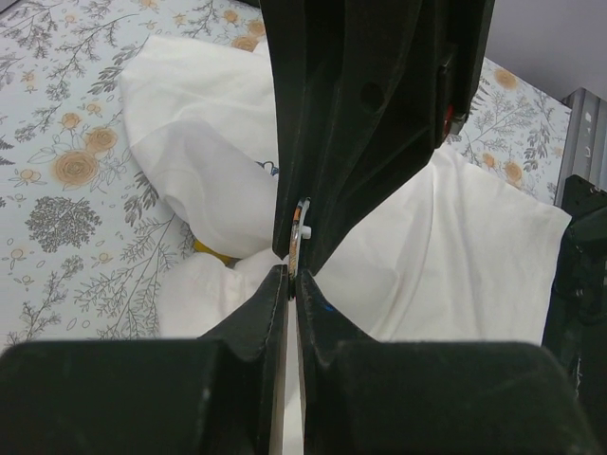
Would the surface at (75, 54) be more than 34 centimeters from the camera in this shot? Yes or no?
Yes.
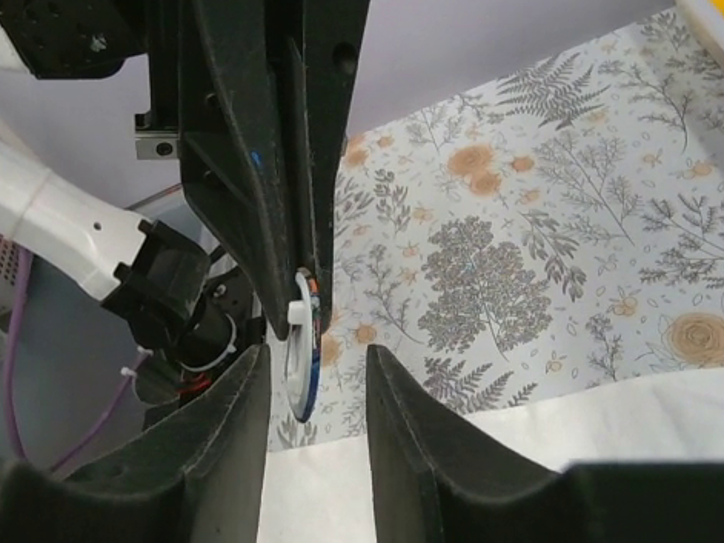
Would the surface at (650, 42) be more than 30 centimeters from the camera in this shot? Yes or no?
Yes.
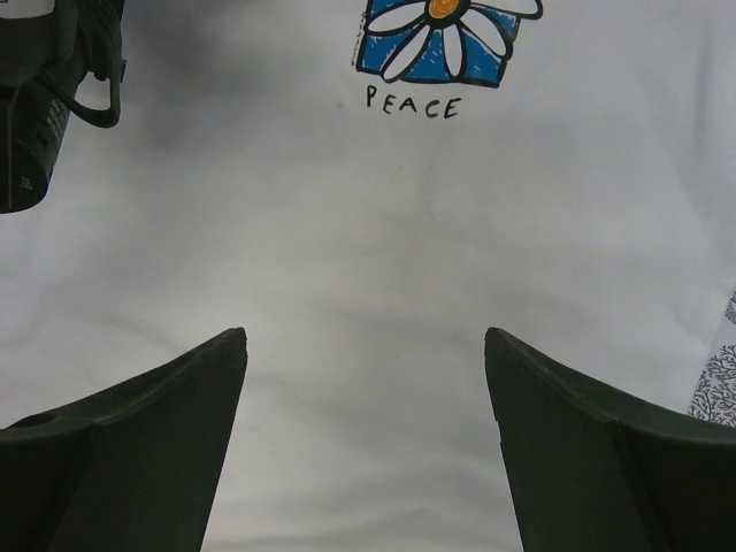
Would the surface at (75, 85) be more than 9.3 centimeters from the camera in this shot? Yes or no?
Yes.
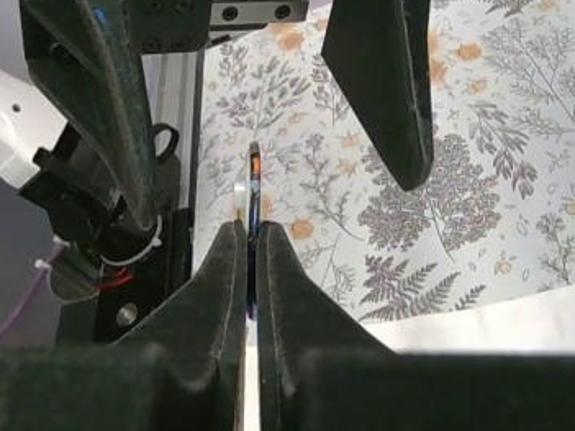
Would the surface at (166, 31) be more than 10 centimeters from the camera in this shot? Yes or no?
Yes.
